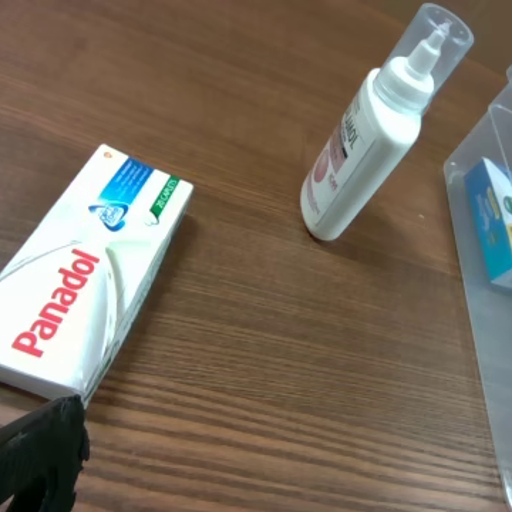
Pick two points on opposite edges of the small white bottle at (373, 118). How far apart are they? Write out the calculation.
Real size: about 3.9 cm
Opposite edges: (351, 105), (413, 142)
Size in pixels = sqrt((413 - 351)^2 + (142 - 105)^2) = 72 px
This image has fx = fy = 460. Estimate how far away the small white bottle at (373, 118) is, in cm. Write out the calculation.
Depth = focal length * real size / size in pixels = 460 * 3.9 / 72 = 24.9 cm
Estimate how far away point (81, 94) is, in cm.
28.3
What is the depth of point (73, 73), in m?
0.290
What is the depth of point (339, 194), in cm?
26.4
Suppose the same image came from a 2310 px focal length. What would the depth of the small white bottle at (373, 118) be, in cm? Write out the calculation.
Depth = focal length * real size / size in pixels = 2310 * 3.9 / 72 = 125.1 cm
